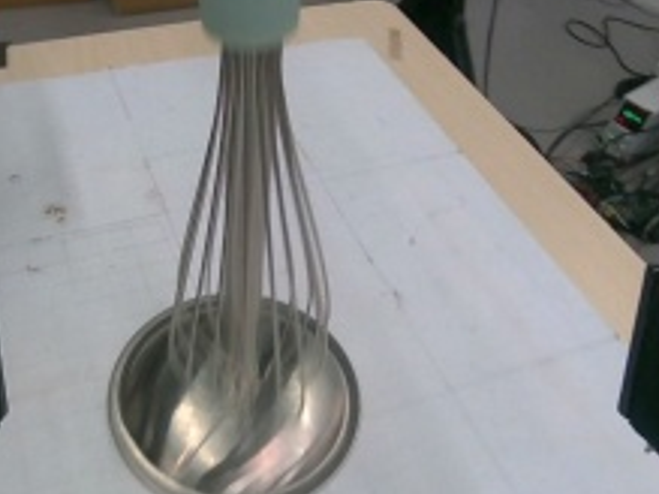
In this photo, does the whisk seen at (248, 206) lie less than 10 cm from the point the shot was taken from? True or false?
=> False
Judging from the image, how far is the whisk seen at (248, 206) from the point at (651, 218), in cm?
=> 143 cm
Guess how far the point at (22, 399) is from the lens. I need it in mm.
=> 355 mm
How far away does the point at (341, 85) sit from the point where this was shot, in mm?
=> 616 mm
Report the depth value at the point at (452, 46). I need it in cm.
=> 146 cm
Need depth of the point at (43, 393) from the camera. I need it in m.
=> 0.36 m
